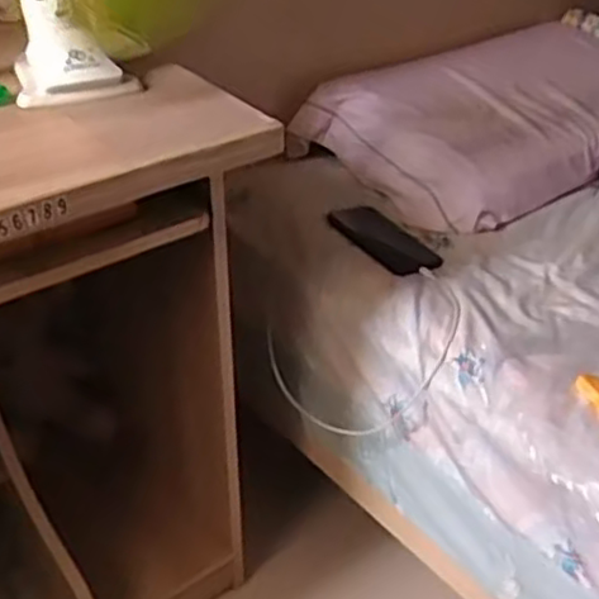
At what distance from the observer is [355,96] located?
4.045 ft

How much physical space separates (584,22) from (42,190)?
1.131 m

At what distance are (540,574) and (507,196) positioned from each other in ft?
1.688

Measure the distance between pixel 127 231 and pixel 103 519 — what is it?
2.396ft

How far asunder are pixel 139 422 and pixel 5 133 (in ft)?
2.444

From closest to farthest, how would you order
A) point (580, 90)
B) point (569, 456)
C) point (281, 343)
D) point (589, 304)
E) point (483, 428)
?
point (569, 456) < point (483, 428) < point (589, 304) < point (281, 343) < point (580, 90)

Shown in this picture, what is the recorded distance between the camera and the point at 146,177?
718 millimetres

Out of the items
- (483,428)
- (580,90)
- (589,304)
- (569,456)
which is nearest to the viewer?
(569,456)

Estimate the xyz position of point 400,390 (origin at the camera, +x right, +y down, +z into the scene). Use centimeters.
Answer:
(12.2, 10.9, 96.6)

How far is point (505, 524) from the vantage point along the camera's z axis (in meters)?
0.892

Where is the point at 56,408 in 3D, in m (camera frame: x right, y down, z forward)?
(-0.394, 0.179, 1.361)

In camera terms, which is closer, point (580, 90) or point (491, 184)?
point (491, 184)

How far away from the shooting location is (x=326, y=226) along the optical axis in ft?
3.649

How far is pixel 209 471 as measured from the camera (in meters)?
1.193

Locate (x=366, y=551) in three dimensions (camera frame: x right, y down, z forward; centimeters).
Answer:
(9.7, 36.4, 116.0)

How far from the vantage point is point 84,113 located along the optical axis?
0.786 metres

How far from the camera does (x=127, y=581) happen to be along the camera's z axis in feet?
3.767

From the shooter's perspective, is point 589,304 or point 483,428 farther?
point 589,304

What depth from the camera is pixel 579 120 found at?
4.033ft

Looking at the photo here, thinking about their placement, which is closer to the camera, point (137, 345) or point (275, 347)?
point (275, 347)

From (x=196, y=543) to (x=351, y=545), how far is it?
0.225m

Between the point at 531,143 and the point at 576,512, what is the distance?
57.2 cm

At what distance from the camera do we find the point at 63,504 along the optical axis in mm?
1358
